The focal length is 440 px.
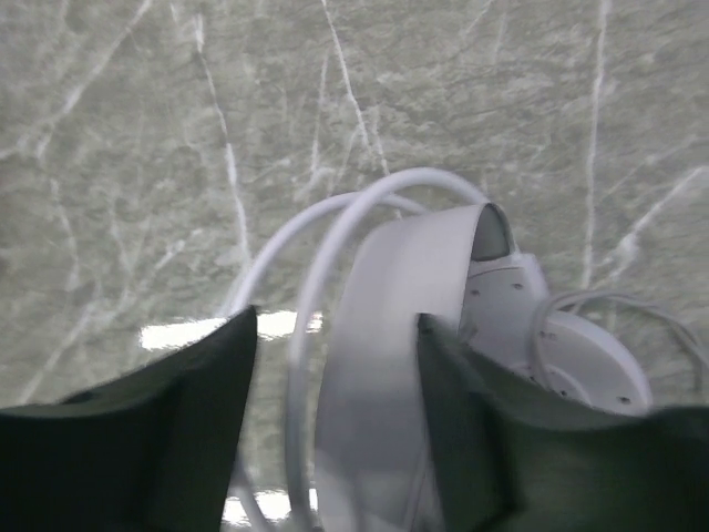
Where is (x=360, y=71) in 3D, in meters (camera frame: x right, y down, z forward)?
(0.006, -0.147, 0.323)

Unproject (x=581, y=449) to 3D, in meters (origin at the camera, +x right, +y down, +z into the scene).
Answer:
(0.023, 0.019, 0.044)

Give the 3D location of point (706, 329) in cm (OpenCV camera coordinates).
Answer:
(23.7, 4.1, 28.8)

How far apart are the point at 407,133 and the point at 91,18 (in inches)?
10.39

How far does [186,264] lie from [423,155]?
185mm

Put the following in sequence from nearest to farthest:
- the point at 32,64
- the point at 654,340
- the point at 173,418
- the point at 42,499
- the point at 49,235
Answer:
the point at 42,499
the point at 173,418
the point at 654,340
the point at 49,235
the point at 32,64

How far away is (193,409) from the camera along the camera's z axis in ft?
0.295

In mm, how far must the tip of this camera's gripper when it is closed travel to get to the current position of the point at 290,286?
154

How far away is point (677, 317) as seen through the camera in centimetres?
28.9

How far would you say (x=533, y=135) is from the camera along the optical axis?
312mm

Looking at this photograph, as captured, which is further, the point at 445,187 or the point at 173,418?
the point at 445,187

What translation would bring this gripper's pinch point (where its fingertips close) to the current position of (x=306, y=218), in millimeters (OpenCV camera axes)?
(-27, -53, 155)

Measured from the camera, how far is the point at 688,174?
0.998 ft

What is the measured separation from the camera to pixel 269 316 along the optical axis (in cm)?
29.6

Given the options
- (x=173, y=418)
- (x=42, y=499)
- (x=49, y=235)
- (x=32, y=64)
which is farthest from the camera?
(x=32, y=64)

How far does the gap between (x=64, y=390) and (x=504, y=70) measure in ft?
1.268

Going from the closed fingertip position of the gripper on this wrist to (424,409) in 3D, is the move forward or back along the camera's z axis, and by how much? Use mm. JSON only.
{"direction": "back", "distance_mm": 26}

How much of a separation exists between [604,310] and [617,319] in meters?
0.010

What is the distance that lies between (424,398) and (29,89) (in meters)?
0.379

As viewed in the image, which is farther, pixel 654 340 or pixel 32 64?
pixel 32 64

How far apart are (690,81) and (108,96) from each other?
0.434m

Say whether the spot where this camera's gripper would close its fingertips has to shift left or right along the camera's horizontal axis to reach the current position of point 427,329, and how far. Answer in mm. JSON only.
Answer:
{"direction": "right", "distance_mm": 27}

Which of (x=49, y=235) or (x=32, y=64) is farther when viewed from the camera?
(x=32, y=64)

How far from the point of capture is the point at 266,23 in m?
0.331

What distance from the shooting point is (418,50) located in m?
0.324

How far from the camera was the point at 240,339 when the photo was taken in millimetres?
123

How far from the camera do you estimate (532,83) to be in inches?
12.52
